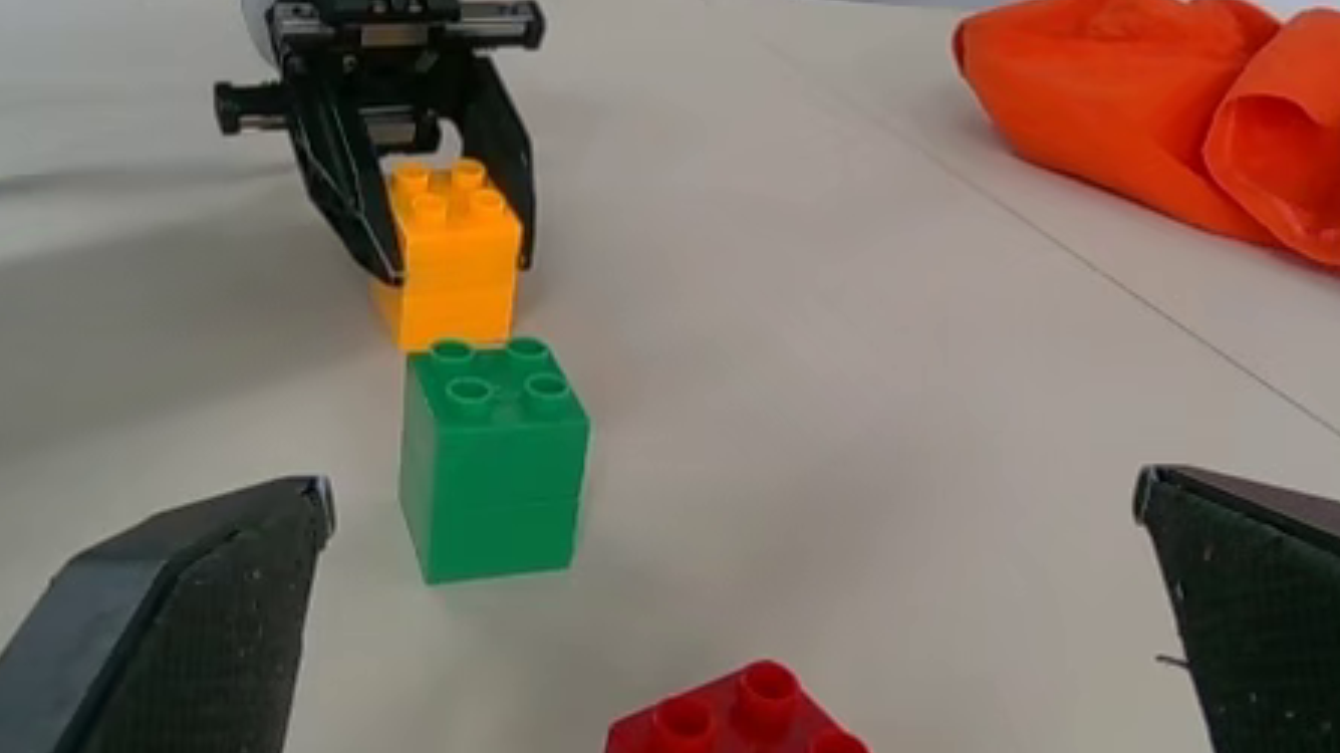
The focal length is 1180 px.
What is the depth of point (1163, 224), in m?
0.533
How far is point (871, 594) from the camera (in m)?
0.264
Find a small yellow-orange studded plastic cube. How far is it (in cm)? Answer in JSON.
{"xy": [459, 236], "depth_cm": 30.3}
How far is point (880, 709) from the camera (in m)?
0.233
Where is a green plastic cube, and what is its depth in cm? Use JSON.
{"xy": [495, 414], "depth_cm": 23.5}
